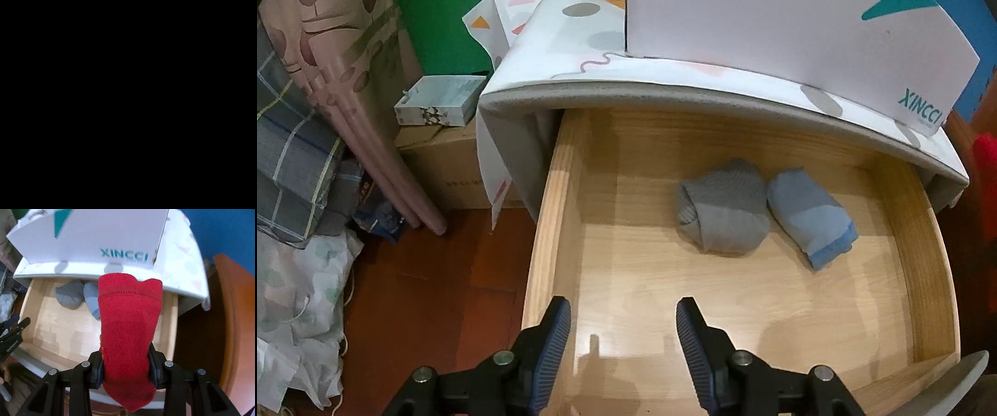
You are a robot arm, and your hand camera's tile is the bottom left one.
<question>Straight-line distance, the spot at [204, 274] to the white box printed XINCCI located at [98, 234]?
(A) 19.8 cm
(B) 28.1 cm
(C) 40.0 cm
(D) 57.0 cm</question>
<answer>A</answer>
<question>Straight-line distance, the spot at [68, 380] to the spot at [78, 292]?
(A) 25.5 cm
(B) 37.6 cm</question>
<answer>A</answer>
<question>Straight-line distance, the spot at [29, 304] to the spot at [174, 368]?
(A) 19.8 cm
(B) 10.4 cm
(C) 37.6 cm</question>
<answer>C</answer>
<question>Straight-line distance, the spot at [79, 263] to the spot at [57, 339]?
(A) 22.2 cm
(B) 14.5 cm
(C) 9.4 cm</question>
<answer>A</answer>
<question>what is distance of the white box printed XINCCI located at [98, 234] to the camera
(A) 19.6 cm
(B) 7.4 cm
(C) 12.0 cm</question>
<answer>C</answer>
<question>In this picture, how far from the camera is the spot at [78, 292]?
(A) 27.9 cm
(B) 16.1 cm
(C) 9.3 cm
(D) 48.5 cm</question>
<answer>A</answer>
